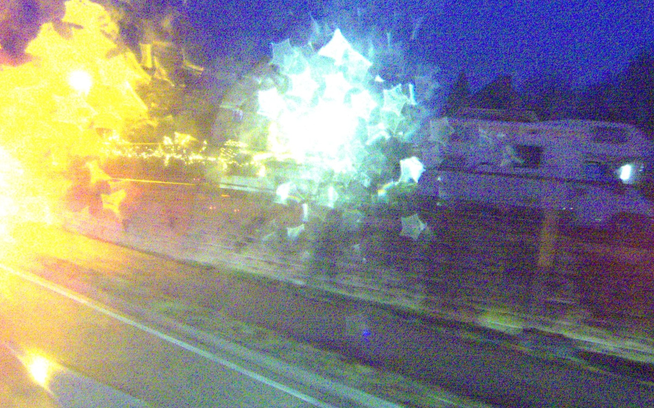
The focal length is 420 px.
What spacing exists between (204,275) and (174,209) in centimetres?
194

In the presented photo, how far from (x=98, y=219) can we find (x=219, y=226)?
16.5 ft

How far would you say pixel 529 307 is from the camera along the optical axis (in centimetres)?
790

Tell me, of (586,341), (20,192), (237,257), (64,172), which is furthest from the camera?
(20,192)

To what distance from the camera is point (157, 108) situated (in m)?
45.2

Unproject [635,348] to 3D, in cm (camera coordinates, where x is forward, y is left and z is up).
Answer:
(730, -564, -254)

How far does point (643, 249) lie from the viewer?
7545 mm

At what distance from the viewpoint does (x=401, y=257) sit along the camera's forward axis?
28.6 ft

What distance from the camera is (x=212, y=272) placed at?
373 inches

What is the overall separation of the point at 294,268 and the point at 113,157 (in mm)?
7259

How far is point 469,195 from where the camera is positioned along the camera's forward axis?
10.7 meters

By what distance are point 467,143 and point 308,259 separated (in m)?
5.13

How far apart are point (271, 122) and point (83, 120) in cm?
1705

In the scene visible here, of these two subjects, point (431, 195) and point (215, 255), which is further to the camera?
point (431, 195)

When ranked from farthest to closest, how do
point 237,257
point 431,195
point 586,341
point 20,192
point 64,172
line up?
point 20,192 → point 64,172 → point 431,195 → point 237,257 → point 586,341

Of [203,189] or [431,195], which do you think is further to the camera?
[431,195]

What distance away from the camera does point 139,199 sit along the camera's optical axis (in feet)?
38.0

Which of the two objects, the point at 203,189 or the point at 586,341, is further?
the point at 203,189

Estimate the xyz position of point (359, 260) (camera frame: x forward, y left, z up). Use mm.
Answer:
(8953, -715, -1182)

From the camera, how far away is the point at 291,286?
9.00 metres

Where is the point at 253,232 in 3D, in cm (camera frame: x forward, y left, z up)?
(975, 168, -65)

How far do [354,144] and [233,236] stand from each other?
3432mm

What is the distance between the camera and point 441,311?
831 centimetres
